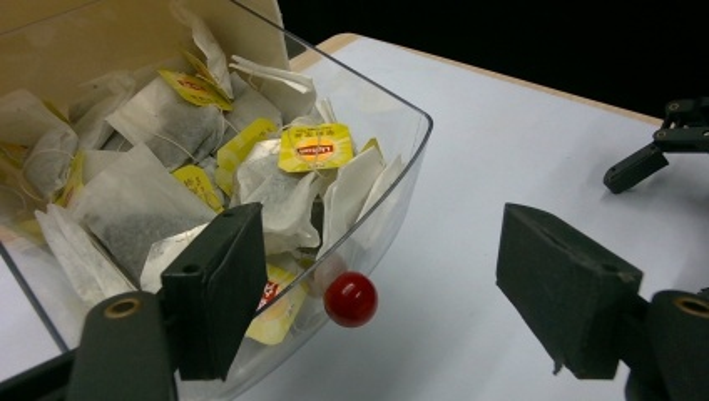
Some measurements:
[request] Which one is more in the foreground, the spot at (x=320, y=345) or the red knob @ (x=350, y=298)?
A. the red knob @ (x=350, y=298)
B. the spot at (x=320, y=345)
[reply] A. the red knob @ (x=350, y=298)
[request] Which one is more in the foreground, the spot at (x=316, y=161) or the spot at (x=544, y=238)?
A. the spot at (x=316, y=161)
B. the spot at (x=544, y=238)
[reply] B. the spot at (x=544, y=238)
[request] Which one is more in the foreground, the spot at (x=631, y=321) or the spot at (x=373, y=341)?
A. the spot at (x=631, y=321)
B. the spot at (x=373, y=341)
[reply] A. the spot at (x=631, y=321)
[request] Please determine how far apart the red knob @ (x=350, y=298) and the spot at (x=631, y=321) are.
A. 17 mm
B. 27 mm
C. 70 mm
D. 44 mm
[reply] C. 70 mm
